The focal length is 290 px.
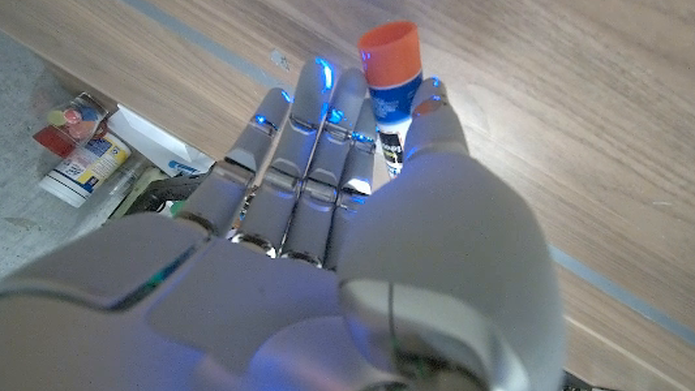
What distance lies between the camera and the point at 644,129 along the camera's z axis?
6.38 inches

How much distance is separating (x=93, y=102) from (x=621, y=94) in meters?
0.973

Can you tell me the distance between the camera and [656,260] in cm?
23.2

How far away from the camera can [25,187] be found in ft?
2.680

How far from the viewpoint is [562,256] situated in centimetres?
28.3

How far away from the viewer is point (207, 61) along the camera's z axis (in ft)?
0.978

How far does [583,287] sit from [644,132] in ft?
0.681

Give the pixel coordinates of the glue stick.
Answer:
(391,80)

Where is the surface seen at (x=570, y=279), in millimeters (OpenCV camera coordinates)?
(240, 84, 307)

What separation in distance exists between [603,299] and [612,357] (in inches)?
7.01

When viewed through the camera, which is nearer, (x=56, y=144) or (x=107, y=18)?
(x=107, y=18)

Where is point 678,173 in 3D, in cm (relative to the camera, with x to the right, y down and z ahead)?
(20.3, -1.2, 17.2)

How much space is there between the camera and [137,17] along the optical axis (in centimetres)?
29.4

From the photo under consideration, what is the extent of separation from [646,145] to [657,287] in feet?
0.558

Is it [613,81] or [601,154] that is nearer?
[613,81]

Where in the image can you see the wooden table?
[621, 104]

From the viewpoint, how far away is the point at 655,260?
0.233 metres

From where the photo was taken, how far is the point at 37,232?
92.3 centimetres

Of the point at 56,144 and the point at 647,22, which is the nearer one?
the point at 647,22
